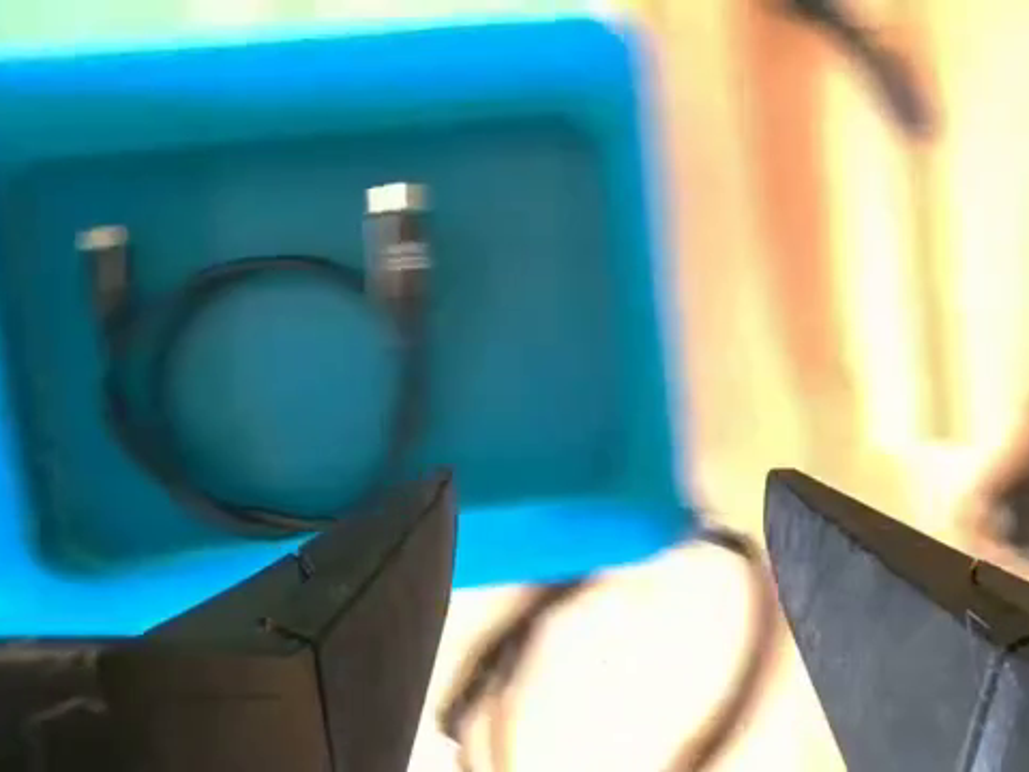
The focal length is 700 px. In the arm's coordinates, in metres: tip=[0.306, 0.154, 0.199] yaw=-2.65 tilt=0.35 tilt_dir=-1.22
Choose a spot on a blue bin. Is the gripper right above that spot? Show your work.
Blue bin: at (299, 63)
Spot straight below the gripper: (562, 436)
Gap right in the image: about -0.092 m
Gap up in the image: about 0.130 m
Image right, in the arm's axes = (cos(yaw), sin(yaw)) = (cos(-2.65), sin(-2.65)) = (-0.882, -0.472)
Image up, in the arm's axes = (-sin(yaw), cos(yaw)) = (0.472, -0.882)
Move = gap right * image right + gap up * image up = -0.092 * (-0.882, -0.472) + 0.130 * (0.472, -0.882) = (0.143, -0.071) m
Goal = tip + move = (0.306, 0.154) + (0.143, -0.071) = (0.449, 0.083) m
Distance to move = sqrt(0.143^2 + (-0.071)^2) = 0.160 m
Lined up (within 0.02 m)? 0.160 >= 0.02, so no
